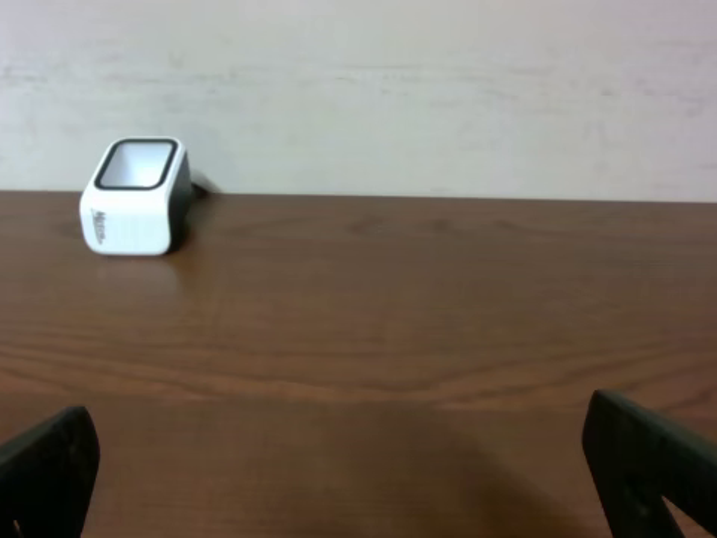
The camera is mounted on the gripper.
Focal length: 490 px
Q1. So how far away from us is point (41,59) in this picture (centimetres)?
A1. 51.9

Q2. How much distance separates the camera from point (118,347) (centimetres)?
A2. 35.5

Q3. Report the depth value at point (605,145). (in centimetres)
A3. 57.3

